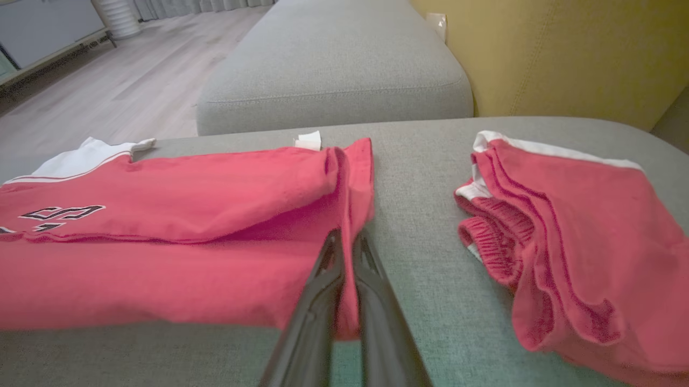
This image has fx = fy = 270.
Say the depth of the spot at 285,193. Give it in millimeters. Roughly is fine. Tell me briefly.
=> The depth is 165 mm.
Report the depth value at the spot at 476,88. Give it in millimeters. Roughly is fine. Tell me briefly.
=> Roughly 516 mm.
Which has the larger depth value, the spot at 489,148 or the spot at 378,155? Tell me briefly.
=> That would be the spot at 378,155.
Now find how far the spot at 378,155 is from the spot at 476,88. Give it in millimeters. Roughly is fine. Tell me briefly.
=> I get 382 mm.
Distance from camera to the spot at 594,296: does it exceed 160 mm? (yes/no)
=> no
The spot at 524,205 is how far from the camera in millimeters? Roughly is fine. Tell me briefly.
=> About 139 mm from the camera.
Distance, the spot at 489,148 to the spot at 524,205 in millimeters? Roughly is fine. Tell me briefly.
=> They're about 56 mm apart.
